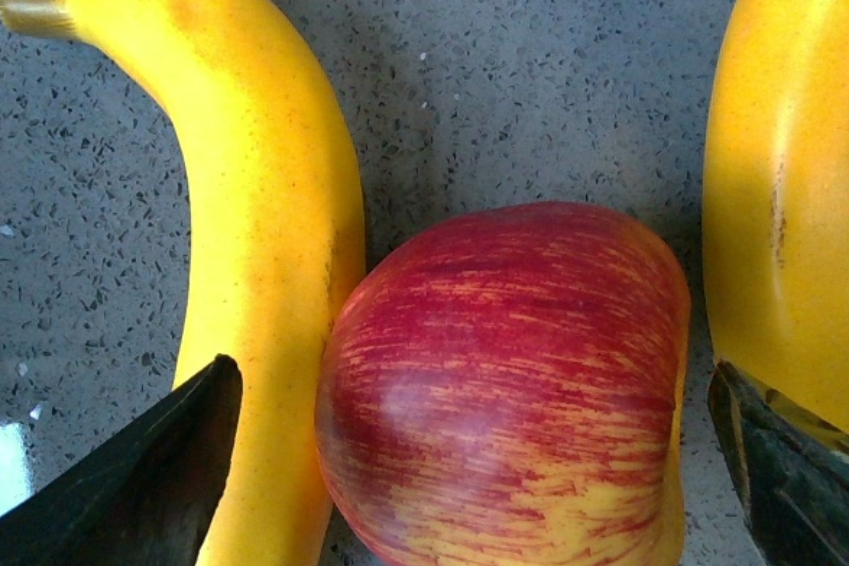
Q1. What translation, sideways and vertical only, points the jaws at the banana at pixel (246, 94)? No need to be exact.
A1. left by 5 cm and up by 4 cm

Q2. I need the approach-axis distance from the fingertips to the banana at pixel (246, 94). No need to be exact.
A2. around 5 cm

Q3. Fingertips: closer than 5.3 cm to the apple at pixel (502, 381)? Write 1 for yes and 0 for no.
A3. 1

